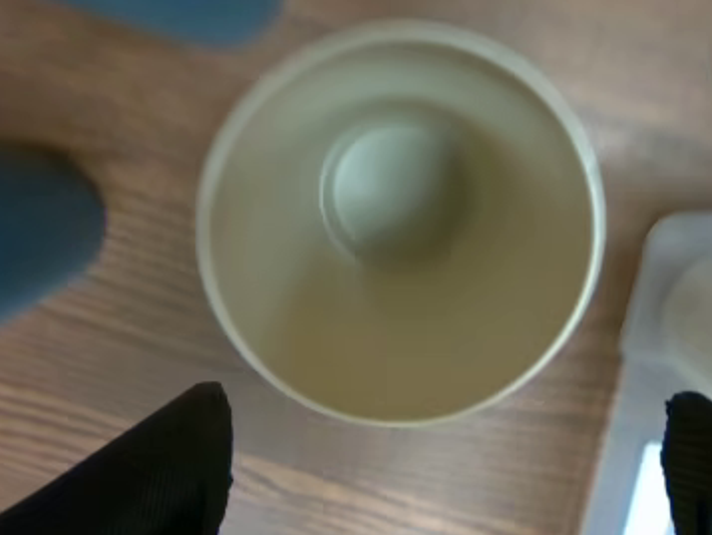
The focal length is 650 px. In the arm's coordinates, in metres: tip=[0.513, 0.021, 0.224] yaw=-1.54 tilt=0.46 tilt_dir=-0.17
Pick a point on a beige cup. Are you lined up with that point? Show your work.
Beige cup: at (403, 206)
Where the gripper would land: (407, 258)
Offset right in the image ≈ -0.001 m
Offset up in the image ≈ 0.022 m
Image right, in the arm's axes = (cos(yaw), sin(yaw)) = (cos(-1.54), sin(-1.54)) = (0.031, -1.000)
Image up, in the arm's axes = (-sin(yaw), cos(yaw)) = (1.000, 0.031)
Move = offset right × image right + offset up × image up = -0.001 × (0.031, -1.000) + 0.022 × (1.000, 0.031) = (0.022, 0.002) m
New position = tip + move = (0.513, 0.021) + (0.022, 0.002) = (0.535, 0.023) m
Distance to move = √(0.022² + 0.002²) = 0.022 m
Lined up (within 0.02 m)? 0.022 ≥ 0.02, so no
